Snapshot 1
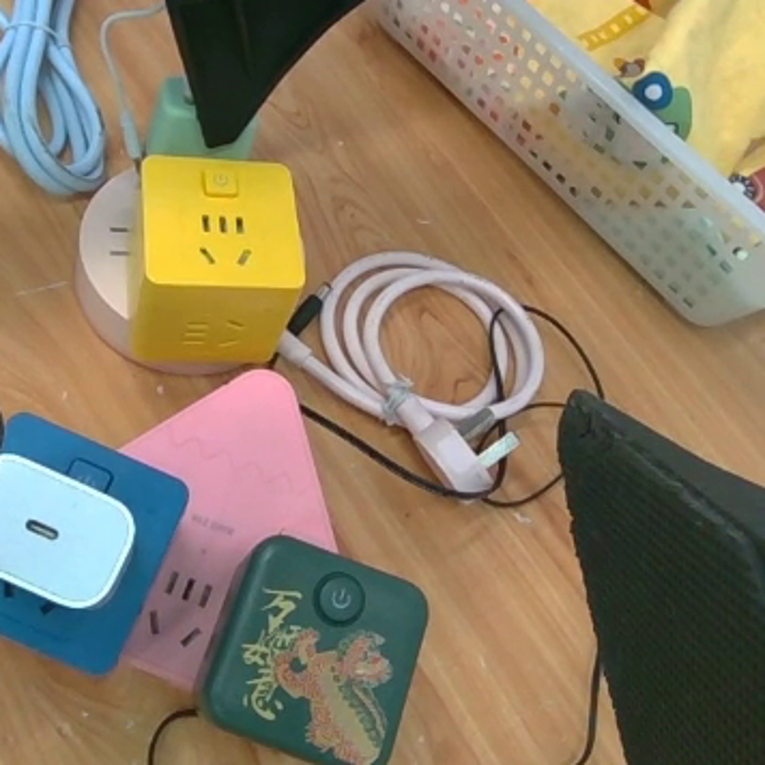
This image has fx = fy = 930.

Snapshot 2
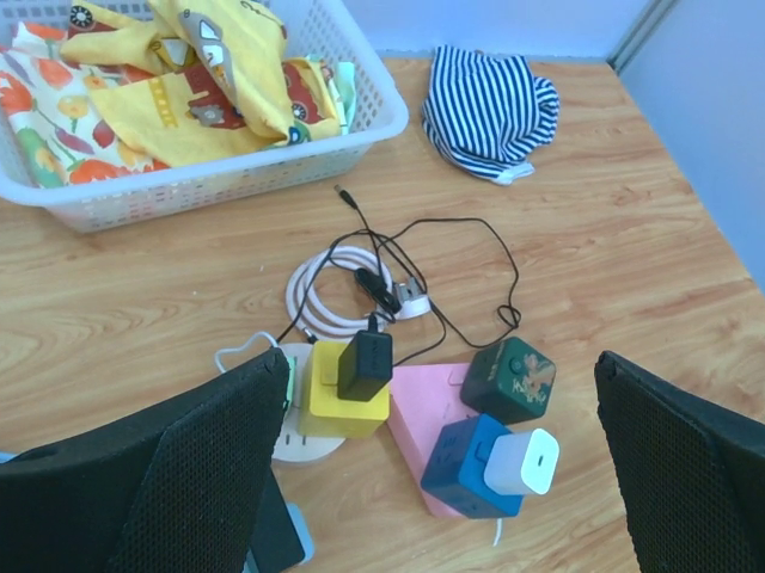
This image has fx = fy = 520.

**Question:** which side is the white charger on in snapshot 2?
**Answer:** Right.

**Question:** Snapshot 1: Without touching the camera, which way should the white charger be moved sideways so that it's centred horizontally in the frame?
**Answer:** Right.

